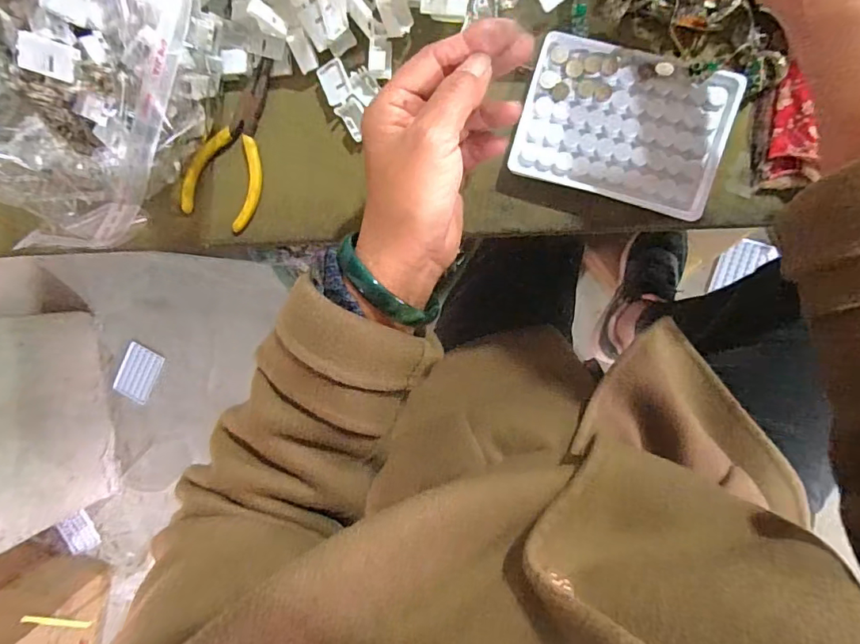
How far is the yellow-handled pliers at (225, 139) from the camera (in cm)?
36.2
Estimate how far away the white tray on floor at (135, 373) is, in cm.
117.7
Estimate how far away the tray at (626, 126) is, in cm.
32.1
